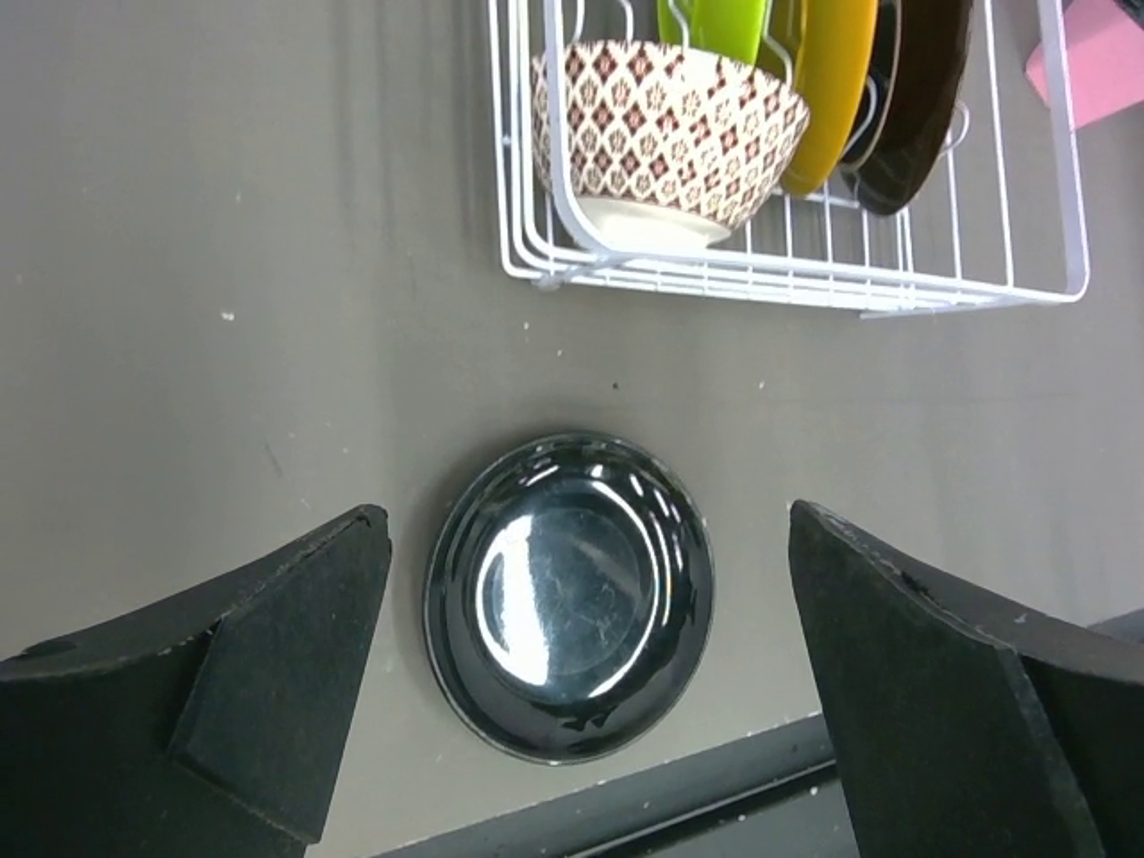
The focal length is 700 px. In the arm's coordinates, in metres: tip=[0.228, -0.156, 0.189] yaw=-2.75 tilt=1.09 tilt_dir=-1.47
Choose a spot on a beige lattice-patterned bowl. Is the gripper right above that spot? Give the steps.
Beige lattice-patterned bowl: at (671, 133)
Spot straight below the gripper: (397, 524)
Error right in the picture ≈ 0.057 m
Error up in the picture ≈ 0.131 m
Picture right, in the arm's axes = (cos(yaw), sin(yaw)) = (cos(-2.75), sin(-2.75)) = (-0.924, -0.382)
Picture up, in the arm's axes = (-sin(yaw), cos(yaw)) = (0.382, -0.924)
Move = error right × picture right + error up × picture up = 0.057 × (-0.924, -0.382) + 0.131 × (0.382, -0.924) = (-0.003, -0.143) m
Goal = tip + move = (0.228, -0.156) + (-0.003, -0.143) = (0.225, -0.299) m
Distance to move = √((-0.003)² + (-0.143)²) = 0.143 m
Lined up (within 0.02 m)? 0.143 ≥ 0.02, so no
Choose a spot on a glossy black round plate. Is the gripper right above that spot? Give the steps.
Glossy black round plate: at (571, 596)
Spot straight below the gripper: (397, 524)
Error right in the picture ≈ 0.083 m
Error up in the picture ≈ -0.033 m
Picture right, in the arm's axes = (cos(yaw), sin(yaw)) = (cos(-2.75), sin(-2.75)) = (-0.924, -0.382)
Picture up, in the arm's axes = (-sin(yaw), cos(yaw)) = (0.382, -0.924)
Move = error right × picture right + error up × picture up = 0.083 × (-0.924, -0.382) + (-0.033) × (0.382, -0.924) = (-0.089, -0.001) m
Goal = tip + move = (0.228, -0.156) + (-0.089, -0.001) = (0.139, -0.157) m
Distance to move = √((-0.089)² + (-0.001)²) = 0.089 m
Lined up (within 0.02 m)? 0.089 ≥ 0.02, so no
